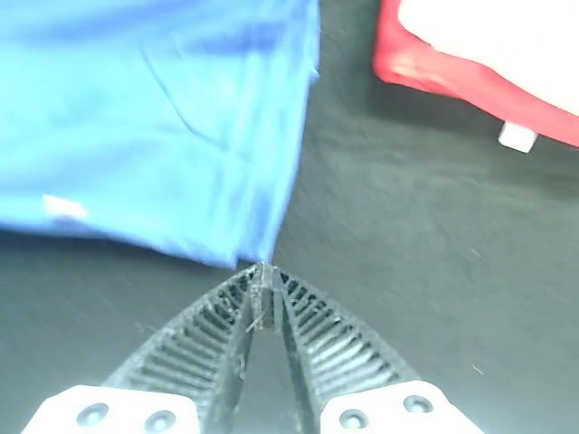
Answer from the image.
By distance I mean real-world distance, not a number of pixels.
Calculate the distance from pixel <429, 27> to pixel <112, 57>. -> I get 16.1 cm.
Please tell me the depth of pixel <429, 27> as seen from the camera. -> 19.5 cm from the camera.
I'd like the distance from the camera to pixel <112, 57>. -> Looks like 21.8 cm.
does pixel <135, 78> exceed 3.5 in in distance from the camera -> Yep
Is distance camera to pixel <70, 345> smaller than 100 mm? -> Nope
